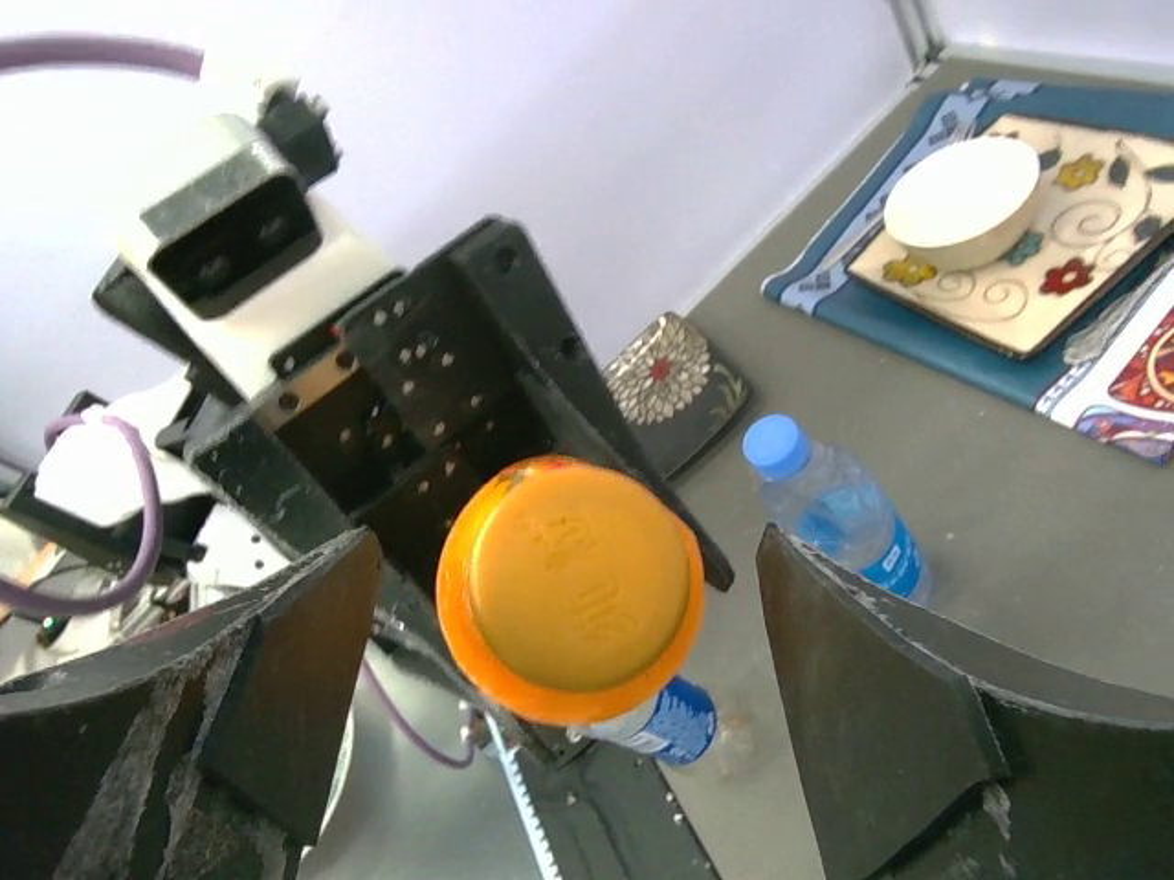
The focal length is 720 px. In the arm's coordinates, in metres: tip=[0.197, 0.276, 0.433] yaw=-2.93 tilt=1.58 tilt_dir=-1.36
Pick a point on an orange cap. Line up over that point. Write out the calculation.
Orange cap: pixel (569, 576)
Going straight down, the gripper lands at: (987, 870)
Error right in the image ≈ 0.007 m (measured in the arm's xy plane; from this camera angle, the point appears left of the landing spot)
Error up in the image ≈ -0.015 m (measured in the arm's xy plane; from this camera angle, the point appears above the landing spot)
Image right, in the arm's axes = (cos(yaw), sin(yaw)) = (cos(-2.93), sin(-2.93)) = (-0.978, -0.210)
Image up, in the arm's axes = (-sin(yaw), cos(yaw)) = (0.210, -0.978)
Move = error right · image right + error up · image up = 0.007 · (-0.978, -0.210) + (-0.015) · (0.210, -0.978) = (-0.010, 0.013) m
Goal = tip + move = (0.197, 0.276) + (-0.010, 0.013) = (0.187, 0.289) m
Length of the move = √((-0.010)² + 0.013²) = 0.016 m
Lined up before the move (within 0.02 m)? 0.016 < 0.02, so yes
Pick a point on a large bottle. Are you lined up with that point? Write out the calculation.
Large bottle: pixel (826, 499)
Going straight down, the gripper lands at: (987, 870)
Error right in the image ≈ 0.002 m
Error up in the image ≈ 0.161 m
Image right, in the arm's axes = (cos(yaw), sin(yaw)) = (cos(-2.93), sin(-2.93)) = (-0.978, -0.210)
Image up, in the arm's axes = (-sin(yaw), cos(yaw)) = (0.210, -0.978)
Move = error right · image right + error up · image up = 0.002 · (-0.978, -0.210) + 0.161 · (0.210, -0.978) = (0.032, -0.158) m
Goal = tip + move = (0.197, 0.276) + (0.032, -0.158) = (0.229, 0.118) m
Length of the move = √(0.032² + (-0.158)²) = 0.161 m
Lined up (within 0.02 m)? 0.161 ≥ 0.02, so no
